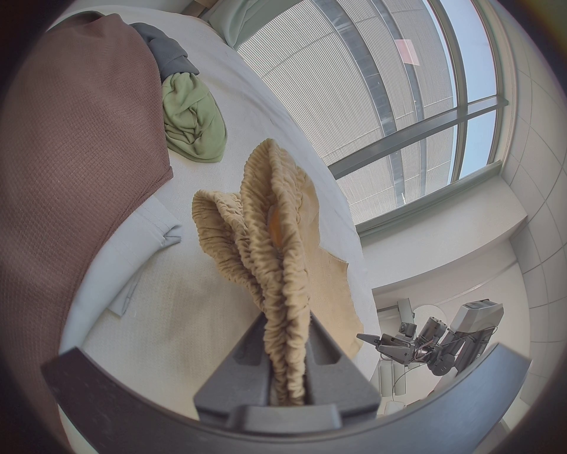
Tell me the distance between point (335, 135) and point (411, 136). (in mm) Approximately 710 millimeters.
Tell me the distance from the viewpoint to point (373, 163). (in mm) Approximately 1306 millimeters.
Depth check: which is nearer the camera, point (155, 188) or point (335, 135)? Point (155, 188).
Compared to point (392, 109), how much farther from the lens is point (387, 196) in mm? Approximately 723 millimeters.
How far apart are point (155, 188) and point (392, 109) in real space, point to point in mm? Approximately 1659 millimeters.
